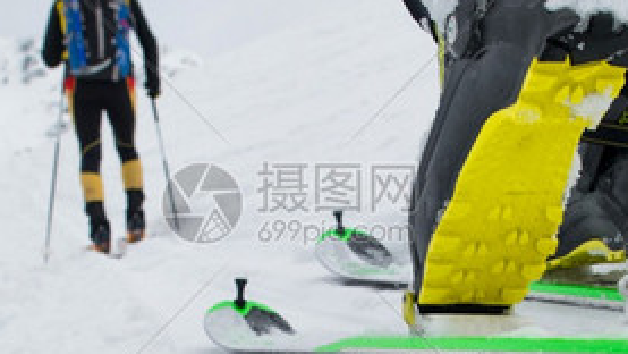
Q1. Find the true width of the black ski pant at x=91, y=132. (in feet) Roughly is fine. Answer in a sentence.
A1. That'd be about 1 foot.

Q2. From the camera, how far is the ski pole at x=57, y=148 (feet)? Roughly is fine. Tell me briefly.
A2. Close to 16 feet.

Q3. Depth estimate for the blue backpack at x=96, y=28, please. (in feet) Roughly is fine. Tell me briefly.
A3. Depth: 15 feet.

